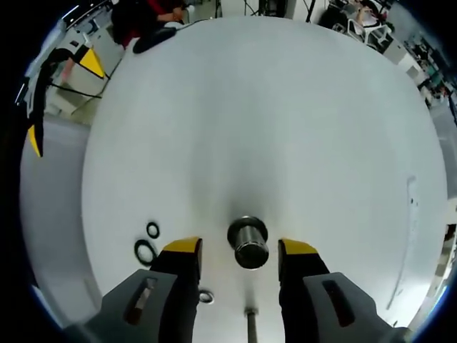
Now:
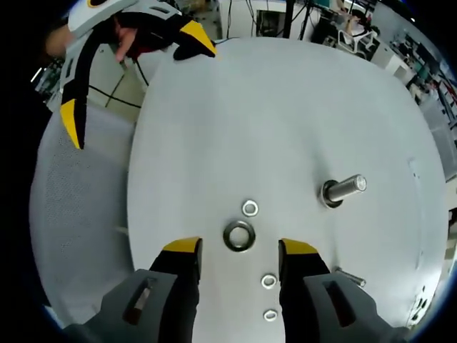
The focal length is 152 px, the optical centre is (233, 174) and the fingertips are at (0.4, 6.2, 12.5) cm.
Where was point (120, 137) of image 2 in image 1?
[76, 142]
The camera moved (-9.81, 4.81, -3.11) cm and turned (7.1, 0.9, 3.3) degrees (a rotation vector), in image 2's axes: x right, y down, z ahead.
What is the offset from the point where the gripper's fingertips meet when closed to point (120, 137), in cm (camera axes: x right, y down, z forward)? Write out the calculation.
Same point in image 1: (76, 142)
Lens distortion: too large to triangulate
Depth by eye: about 20.2 cm
Right of the camera: about -19.5 cm
Down from the camera: about -6.4 cm
Offset = (right, down, depth) - fingertips = (-19.5, -6.4, 20.2) - (0.4, 6.2, 12.5) = (-19.9, -12.6, 7.7) cm
Between the fingers? no
